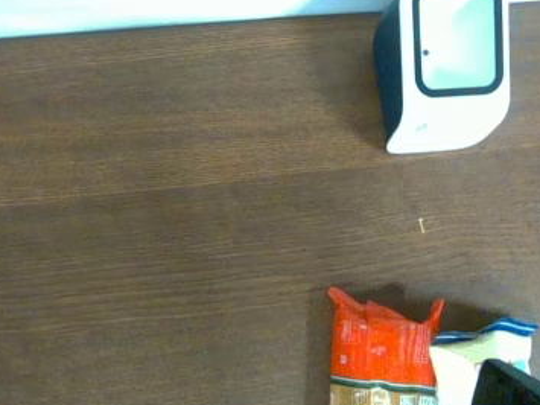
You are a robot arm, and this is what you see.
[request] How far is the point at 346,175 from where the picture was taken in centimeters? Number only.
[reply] 43.4
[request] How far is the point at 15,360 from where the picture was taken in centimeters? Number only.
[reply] 35.2
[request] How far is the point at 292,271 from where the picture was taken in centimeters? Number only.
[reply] 40.5
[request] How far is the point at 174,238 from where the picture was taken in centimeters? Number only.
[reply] 39.5
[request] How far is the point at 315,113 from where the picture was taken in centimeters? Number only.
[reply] 44.4
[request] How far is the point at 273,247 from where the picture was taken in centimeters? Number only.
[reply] 40.7
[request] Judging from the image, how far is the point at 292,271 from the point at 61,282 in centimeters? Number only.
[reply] 18.3
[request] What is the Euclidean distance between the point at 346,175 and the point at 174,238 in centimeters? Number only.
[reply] 15.7
